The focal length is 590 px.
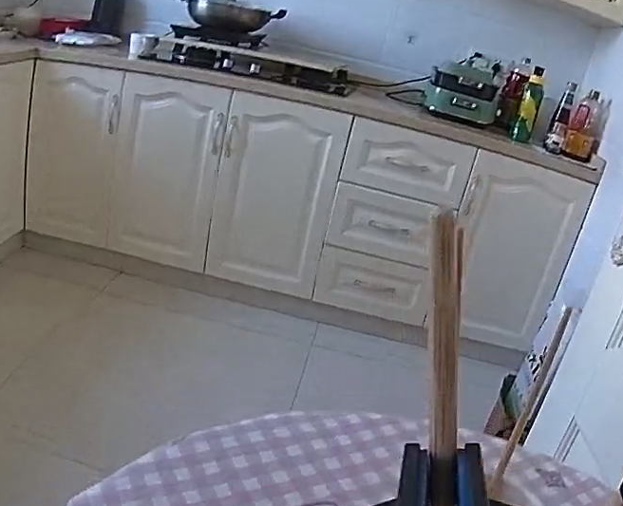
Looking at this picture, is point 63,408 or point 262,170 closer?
point 63,408

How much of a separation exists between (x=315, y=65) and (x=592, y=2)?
99.2 centimetres

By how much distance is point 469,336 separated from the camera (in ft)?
6.589

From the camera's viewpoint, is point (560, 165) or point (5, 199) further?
point (5, 199)

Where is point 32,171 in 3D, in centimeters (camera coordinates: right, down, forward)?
(-108.7, -32.9, 207.2)

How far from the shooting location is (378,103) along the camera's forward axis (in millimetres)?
1901

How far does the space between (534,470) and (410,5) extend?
2049 millimetres

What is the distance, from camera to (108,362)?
1.644 m

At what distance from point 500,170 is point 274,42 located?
1077 mm

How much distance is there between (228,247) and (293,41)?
0.871 m

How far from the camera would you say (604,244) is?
5.230 ft

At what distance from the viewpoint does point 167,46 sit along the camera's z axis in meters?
2.024

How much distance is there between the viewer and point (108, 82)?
6.238 ft

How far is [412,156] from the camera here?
1823 mm

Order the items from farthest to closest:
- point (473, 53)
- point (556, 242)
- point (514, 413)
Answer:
point (473, 53) > point (556, 242) > point (514, 413)

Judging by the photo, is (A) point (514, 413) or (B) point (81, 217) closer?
(A) point (514, 413)

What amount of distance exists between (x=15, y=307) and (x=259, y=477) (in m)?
1.674

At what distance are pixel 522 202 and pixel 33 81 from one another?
5.876 ft

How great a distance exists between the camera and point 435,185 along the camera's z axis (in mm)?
1844

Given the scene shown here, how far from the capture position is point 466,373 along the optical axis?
6.287 ft

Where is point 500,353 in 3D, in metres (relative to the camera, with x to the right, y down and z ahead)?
(0.675, 0.359, 2.006)

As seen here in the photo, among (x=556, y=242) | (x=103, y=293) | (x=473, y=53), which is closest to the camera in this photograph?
(x=556, y=242)

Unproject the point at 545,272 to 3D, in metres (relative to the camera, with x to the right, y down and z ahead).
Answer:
(0.785, 0.060, 1.871)
